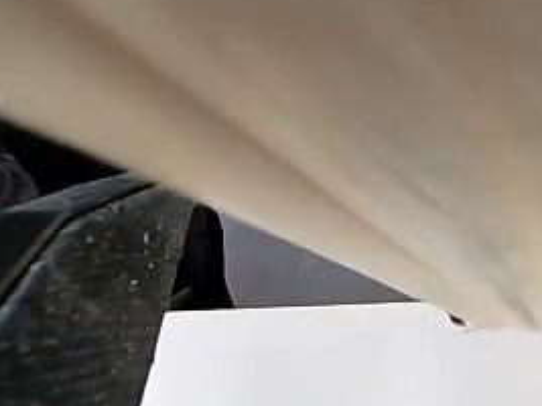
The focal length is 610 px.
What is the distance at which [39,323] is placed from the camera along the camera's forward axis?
68 millimetres

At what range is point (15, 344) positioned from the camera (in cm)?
6.5

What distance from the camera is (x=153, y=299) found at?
9.0 cm

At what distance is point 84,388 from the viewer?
76 mm
